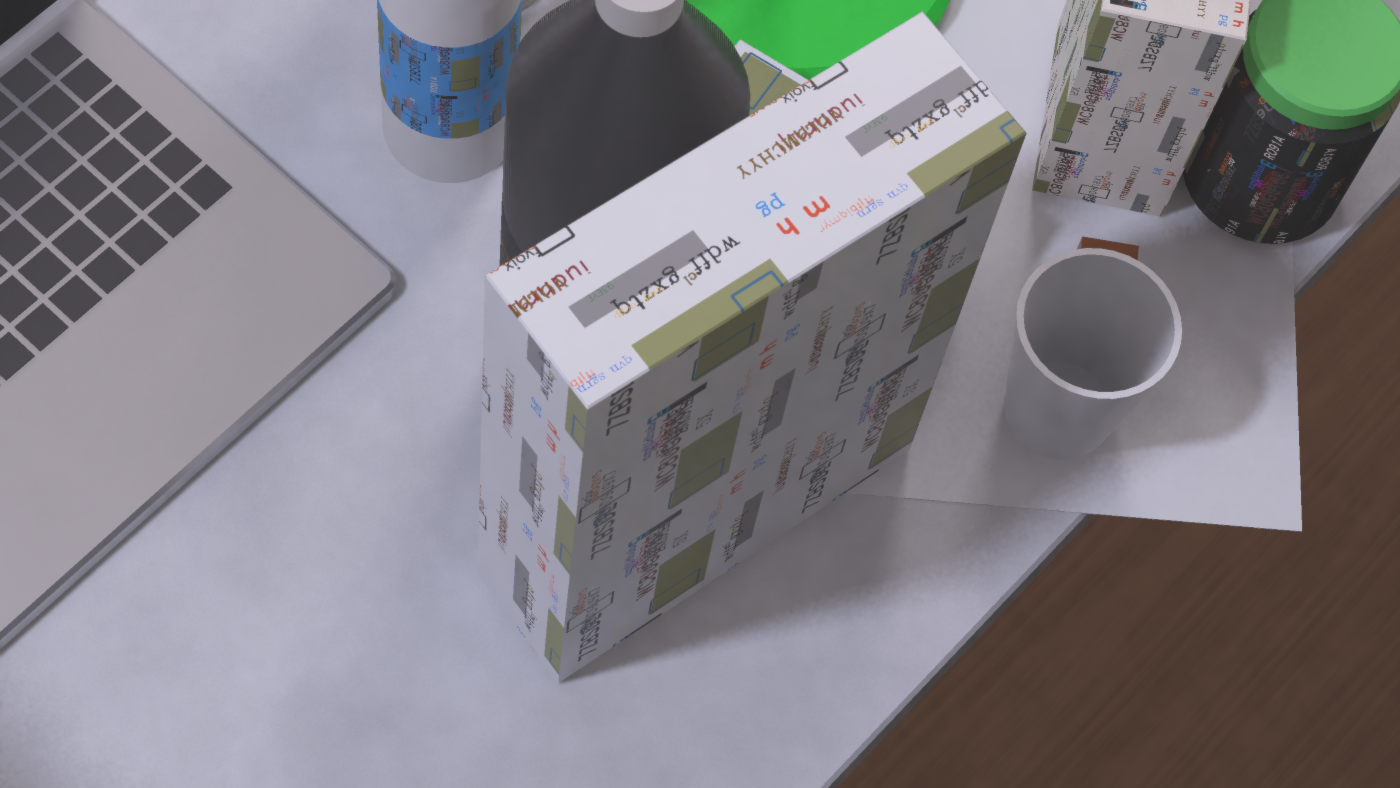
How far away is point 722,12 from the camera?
1.287 m

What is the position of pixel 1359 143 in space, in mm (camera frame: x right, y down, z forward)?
(279, -106, 1199)

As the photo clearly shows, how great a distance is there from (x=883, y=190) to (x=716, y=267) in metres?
0.065

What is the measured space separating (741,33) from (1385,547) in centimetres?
90.5

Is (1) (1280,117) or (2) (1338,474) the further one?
(2) (1338,474)

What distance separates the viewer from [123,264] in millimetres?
1217

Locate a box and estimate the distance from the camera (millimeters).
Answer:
(1133,96), 1196 millimeters

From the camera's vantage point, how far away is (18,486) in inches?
46.16

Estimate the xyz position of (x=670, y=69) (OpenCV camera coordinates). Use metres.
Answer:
(-0.010, -0.111, 0.972)

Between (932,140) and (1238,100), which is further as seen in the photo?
(1238,100)

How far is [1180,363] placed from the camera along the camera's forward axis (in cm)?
125.2

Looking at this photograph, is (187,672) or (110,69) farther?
(110,69)

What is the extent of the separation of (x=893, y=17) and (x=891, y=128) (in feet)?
1.099

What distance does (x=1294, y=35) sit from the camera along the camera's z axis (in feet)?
3.900

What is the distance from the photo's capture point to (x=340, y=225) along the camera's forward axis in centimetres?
123.5

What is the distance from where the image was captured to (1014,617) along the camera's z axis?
77.36 inches

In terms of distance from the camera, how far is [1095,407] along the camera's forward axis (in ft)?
3.795

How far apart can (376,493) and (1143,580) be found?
2.984 ft
